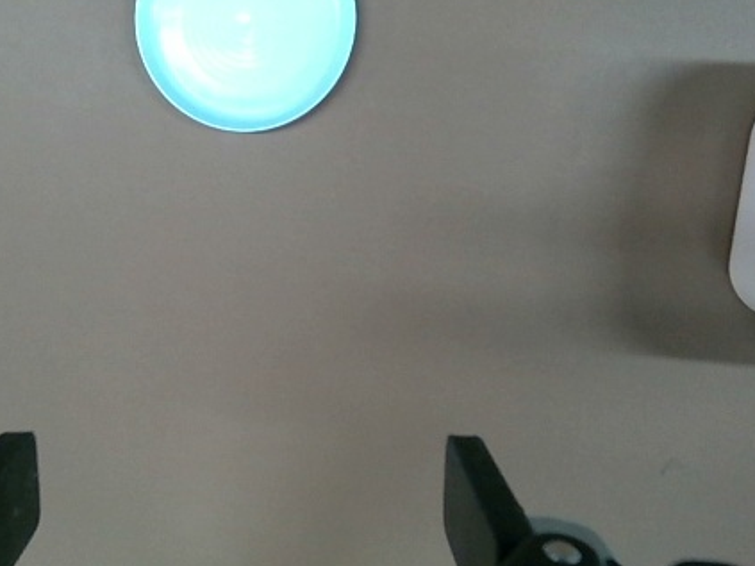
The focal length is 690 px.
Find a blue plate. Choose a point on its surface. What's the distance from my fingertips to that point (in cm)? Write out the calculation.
Where the fingertips would meet: pixel (240, 474), depth ~ 16.4 cm
Blue plate: pixel (245, 0), depth ~ 58.2 cm
Forward = object depth - fingertip depth = 58.2 - 16.4 = 41.8 cm
Right of the fingertips ~ -2.2 cm
Down from the fingertips ~ -24.1 cm
Total distance = sqrt(forward**2 + right**2 + down**2) = sqrt(41.8**2 + (-2.2)**2 + (-24.1)**2) = 48.3 cm
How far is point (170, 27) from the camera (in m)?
0.588
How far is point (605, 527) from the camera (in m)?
0.634
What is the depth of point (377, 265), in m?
0.614
